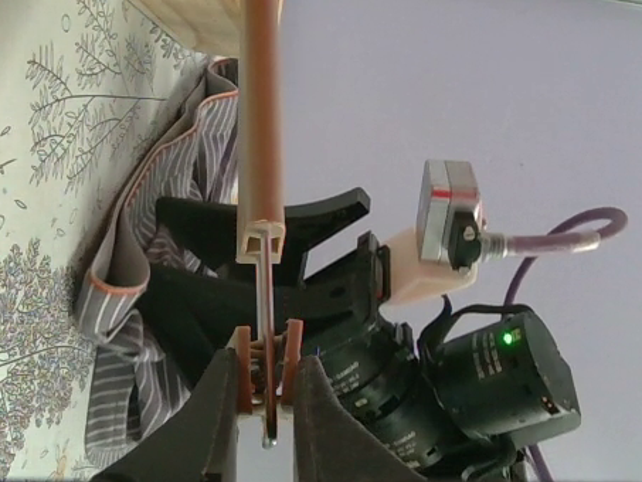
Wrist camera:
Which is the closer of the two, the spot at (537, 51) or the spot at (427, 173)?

the spot at (427, 173)

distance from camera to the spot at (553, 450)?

about 36.0 inches

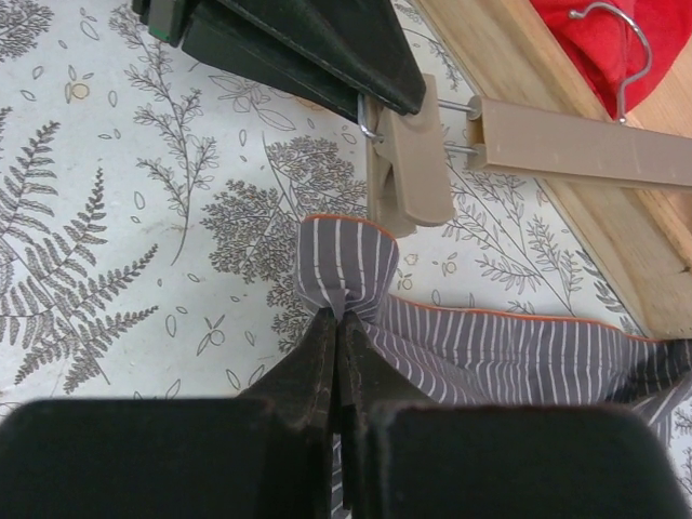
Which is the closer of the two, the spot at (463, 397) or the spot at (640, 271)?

the spot at (463, 397)

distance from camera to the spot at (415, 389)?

about 3.2 inches

